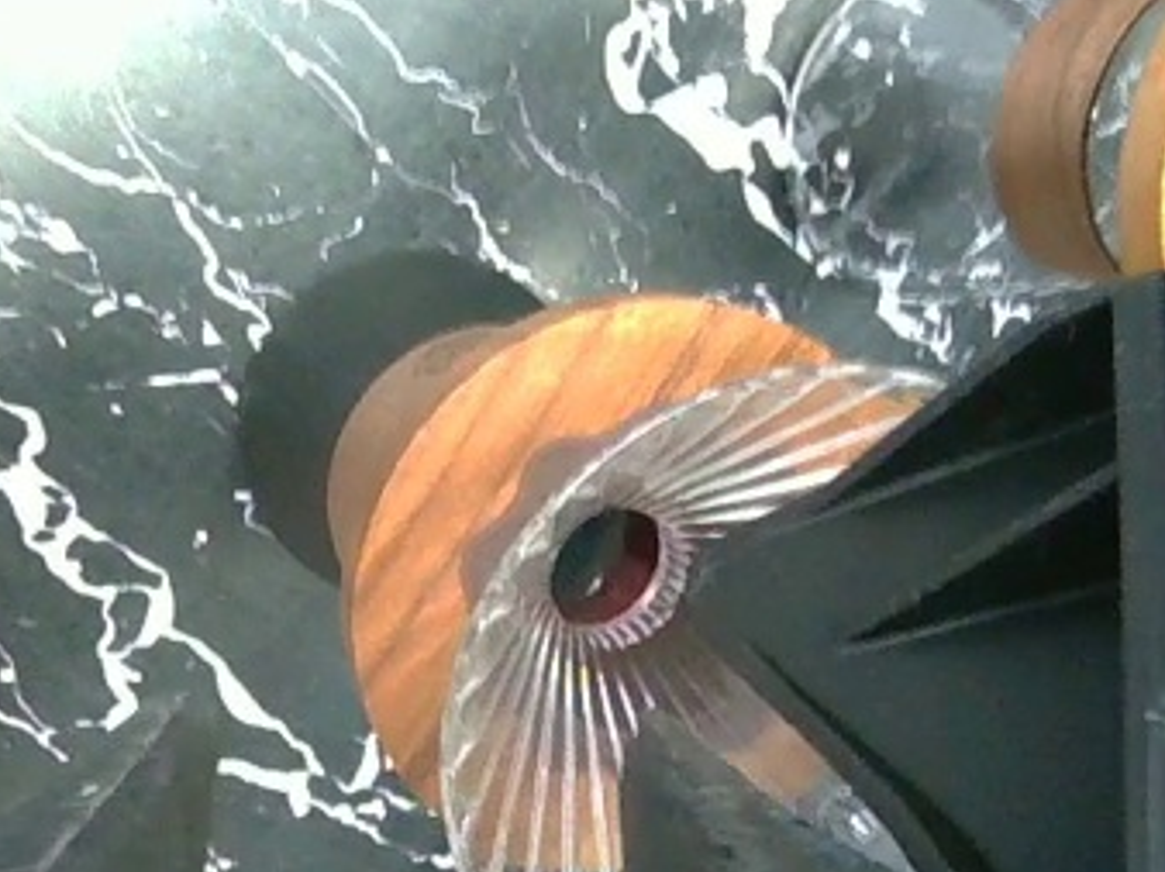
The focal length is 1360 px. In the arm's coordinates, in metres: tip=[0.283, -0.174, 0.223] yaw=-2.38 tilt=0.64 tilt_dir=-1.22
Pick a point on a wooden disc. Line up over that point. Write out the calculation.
Wooden disc: pixel (584, 370)
Going straight down, the gripper lands at: (194, 399)
Gap right in the picture ≈ 0.044 m
Gap up in the picture ≈ 0.027 m
Picture right, in the arm's axes = (cos(yaw), sin(yaw)) = (cos(-2.38), sin(-2.38)) = (-0.724, -0.690)
Picture up, in the arm's axes = (-sin(yaw), cos(yaw)) = (0.690, -0.724)
Move = gap right * picture right + gap up * picture up = 0.044 * (-0.724, -0.690) + 0.027 * (0.690, -0.724) = (-0.013, -0.050) m
New position = tip + move = (0.283, -0.174) + (-0.013, -0.050) = (0.270, -0.224) m
Distance to move = sqrt((-0.013)^2 + (-0.050)^2) = 0.052 m
Lined up already (within 0.02 m)? 0.052 >= 0.02, so no
